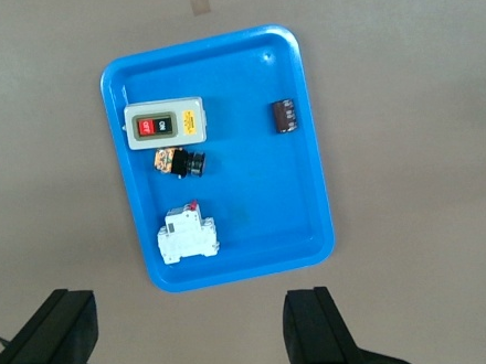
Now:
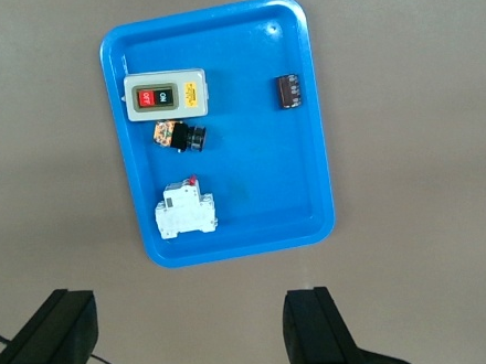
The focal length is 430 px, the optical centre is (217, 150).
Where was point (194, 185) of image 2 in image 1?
[195, 210]
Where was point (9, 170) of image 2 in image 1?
[14, 200]
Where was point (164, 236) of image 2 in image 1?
[166, 261]
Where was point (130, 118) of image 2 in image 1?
[131, 147]
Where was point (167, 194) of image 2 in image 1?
[169, 220]
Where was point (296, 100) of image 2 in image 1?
[292, 125]
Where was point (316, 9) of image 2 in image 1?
[308, 36]
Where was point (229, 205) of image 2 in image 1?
[230, 229]
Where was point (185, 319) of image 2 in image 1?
[189, 343]
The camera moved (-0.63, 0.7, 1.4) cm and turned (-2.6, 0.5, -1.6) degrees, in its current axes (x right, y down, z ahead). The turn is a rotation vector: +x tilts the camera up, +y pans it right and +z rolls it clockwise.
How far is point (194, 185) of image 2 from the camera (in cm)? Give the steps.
Same point in image 1: (195, 210)
Lens distortion: small
With the camera's turn undone = (195, 210) rotated by (2.6, -0.5, 1.6) degrees = (190, 190)
Shift in y = 190 - 185 = 5 px, too small to triangulate
Depth by eye ≈ 56.9 cm
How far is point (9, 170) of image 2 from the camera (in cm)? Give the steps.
Same point in image 1: (14, 200)
Lens distortion: small
With the camera's turn undone = (14, 200) rotated by (2.6, -0.5, 1.6) degrees = (9, 175)
Shift in y = 175 - 170 = 5 px, too small to triangulate
Depth by eye ≈ 59.9 cm
